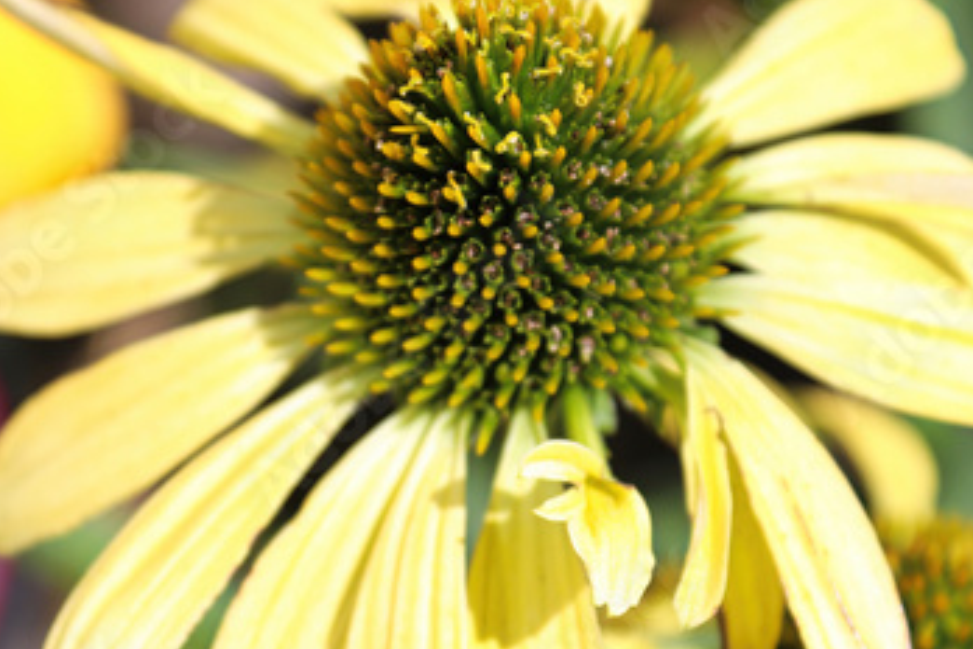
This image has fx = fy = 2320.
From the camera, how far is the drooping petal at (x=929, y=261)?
~0.184 meters

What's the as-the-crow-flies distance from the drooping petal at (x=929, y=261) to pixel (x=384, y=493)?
~0.047 meters

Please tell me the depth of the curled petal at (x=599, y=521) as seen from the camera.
~0.156 meters

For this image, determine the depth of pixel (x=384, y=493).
~0.179 meters

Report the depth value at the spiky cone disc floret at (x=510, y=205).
~0.177 meters

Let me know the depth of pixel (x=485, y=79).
~0.174 meters

